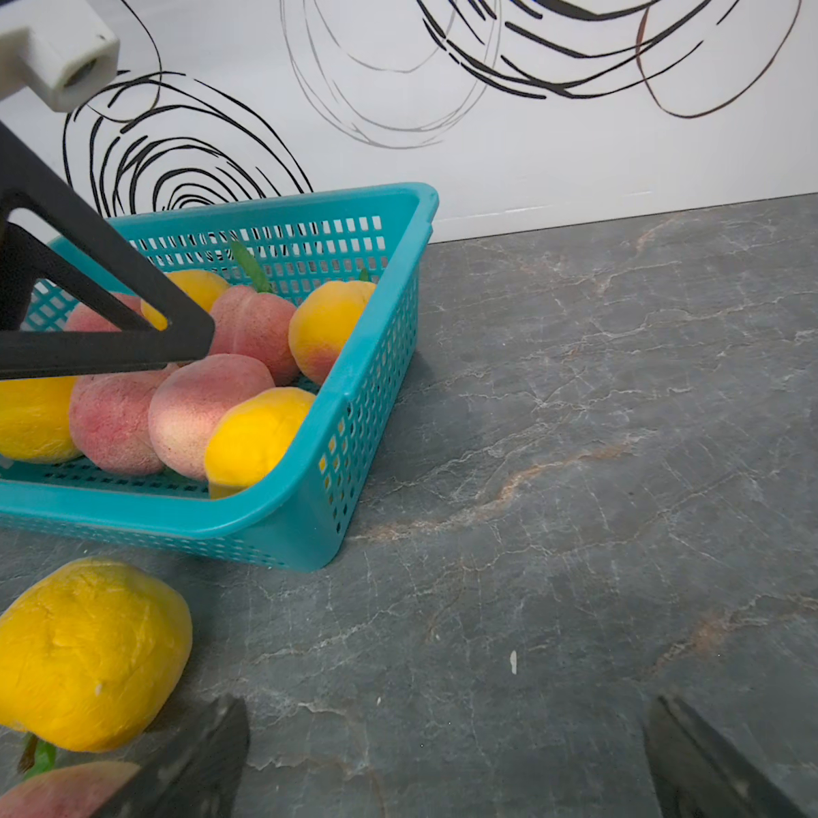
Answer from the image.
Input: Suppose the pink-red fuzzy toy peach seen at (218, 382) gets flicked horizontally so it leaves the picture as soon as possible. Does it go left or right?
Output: left
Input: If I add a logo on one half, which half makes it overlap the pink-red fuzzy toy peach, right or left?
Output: left
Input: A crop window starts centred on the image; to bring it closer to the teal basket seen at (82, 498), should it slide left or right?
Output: left
